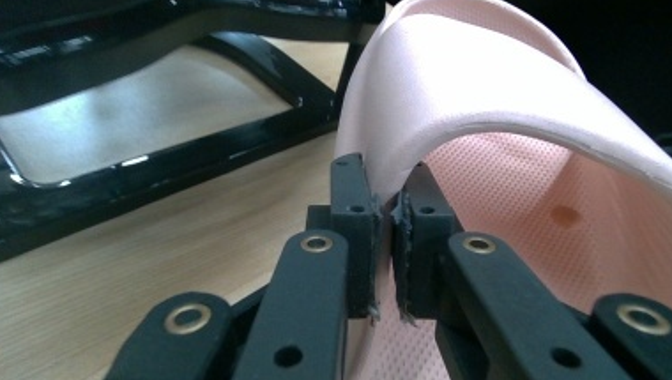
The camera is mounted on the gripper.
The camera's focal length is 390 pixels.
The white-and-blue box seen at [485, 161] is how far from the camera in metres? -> no white-and-blue box in this image
